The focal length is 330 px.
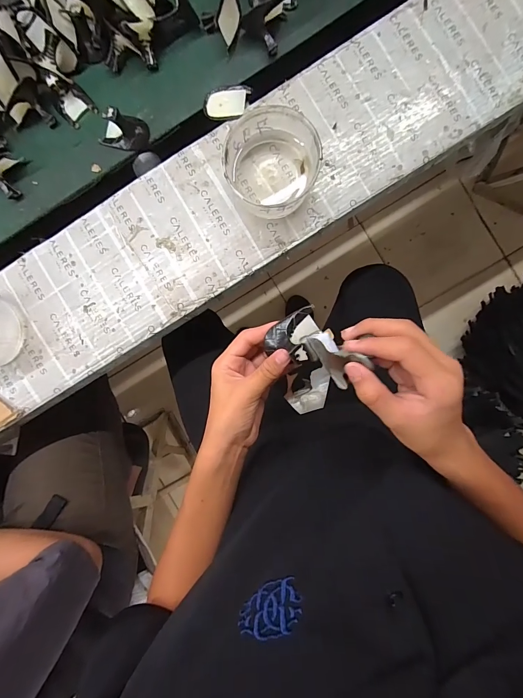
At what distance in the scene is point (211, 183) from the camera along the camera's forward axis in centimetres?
45.9

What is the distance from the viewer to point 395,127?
446 mm

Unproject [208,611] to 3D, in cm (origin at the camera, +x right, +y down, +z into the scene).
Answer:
(-3.7, 18.6, 23.3)

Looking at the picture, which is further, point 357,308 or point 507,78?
point 357,308

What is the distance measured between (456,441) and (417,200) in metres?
1.281

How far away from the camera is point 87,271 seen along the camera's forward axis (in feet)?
1.548

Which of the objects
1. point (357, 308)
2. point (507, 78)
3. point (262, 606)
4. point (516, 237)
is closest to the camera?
point (262, 606)

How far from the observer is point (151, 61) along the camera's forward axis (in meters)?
0.467

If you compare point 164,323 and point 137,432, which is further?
point 137,432

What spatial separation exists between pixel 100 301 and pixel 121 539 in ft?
1.521

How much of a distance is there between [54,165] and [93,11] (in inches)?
8.07

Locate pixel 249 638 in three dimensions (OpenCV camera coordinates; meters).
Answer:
(-0.007, 0.176, 0.199)

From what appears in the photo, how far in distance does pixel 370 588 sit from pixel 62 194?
0.593 meters

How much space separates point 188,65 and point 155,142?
0.119m

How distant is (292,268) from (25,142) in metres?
0.938

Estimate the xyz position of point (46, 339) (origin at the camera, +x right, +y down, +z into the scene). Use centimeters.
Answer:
(-31.1, -1.4, 47.5)

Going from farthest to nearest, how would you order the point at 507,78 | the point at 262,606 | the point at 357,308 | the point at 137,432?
the point at 137,432 → the point at 357,308 → the point at 507,78 → the point at 262,606

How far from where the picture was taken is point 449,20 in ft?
1.436

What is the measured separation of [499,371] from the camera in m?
1.167

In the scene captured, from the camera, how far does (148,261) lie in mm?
467

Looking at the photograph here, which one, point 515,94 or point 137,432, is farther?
point 137,432

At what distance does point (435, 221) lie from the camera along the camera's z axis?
127.9cm

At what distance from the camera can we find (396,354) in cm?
25.1
